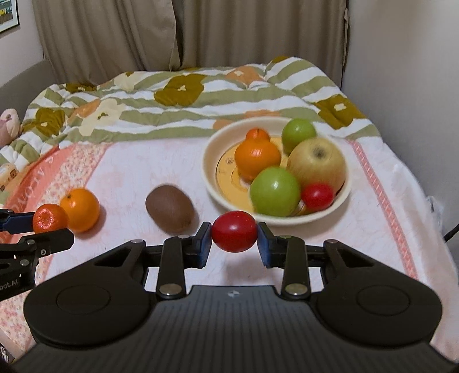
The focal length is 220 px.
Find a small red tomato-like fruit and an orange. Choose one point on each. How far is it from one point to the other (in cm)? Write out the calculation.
Small red tomato-like fruit: pixel (234, 231), depth ≈ 13.1 cm
Orange: pixel (256, 156), depth ≈ 25.2 cm
Gap in the image plane ≈ 6.5 cm
Depth gap = 25.2 - 13.1 = 12.1 cm
Distance = √(gap in the image plane² + depth gap²) = √(6.5² + 12.1²) = 13.7 cm
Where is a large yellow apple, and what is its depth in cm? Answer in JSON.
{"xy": [317, 161], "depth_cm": 21.9}
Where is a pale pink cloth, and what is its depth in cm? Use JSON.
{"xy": [129, 160], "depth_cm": 32.8}
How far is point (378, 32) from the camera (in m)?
0.669
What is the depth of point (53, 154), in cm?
35.3
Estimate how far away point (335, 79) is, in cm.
117.6
